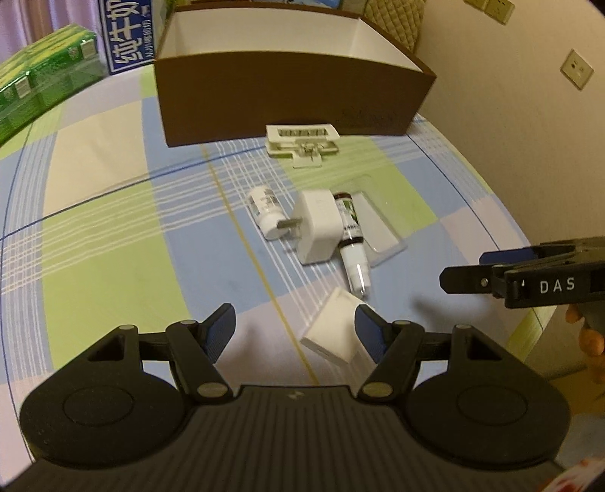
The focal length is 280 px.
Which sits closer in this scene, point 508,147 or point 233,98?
point 233,98

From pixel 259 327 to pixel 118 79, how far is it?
1.461 feet

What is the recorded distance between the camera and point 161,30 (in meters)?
0.322

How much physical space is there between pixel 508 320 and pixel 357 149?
0.915 feet

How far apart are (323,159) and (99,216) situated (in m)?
0.249

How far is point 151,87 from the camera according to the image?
13.15 inches

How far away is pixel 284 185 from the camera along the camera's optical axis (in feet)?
0.924

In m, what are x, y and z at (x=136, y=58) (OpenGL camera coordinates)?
(-0.271, 0.308, -0.341)

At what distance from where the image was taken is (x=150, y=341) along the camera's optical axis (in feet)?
0.267

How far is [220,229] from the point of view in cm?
24.4

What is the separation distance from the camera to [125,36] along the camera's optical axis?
29.4cm

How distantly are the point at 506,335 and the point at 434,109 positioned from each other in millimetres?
851

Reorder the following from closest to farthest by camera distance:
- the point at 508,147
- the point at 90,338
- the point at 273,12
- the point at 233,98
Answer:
the point at 90,338, the point at 233,98, the point at 273,12, the point at 508,147

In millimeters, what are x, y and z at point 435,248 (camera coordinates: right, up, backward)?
(148, -8, -277)

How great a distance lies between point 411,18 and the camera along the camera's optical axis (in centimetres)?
58.9

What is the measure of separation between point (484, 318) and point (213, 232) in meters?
0.286

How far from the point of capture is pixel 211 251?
0.231m

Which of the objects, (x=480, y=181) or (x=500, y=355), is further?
(x=480, y=181)

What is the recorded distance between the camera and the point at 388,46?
33.8 cm

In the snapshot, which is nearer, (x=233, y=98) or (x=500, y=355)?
(x=500, y=355)

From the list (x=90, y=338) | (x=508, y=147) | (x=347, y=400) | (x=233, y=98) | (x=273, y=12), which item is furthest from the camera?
(x=508, y=147)

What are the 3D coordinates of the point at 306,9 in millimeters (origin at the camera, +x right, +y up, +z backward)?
(14, 378, -346)

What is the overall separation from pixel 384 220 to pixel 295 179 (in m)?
0.102
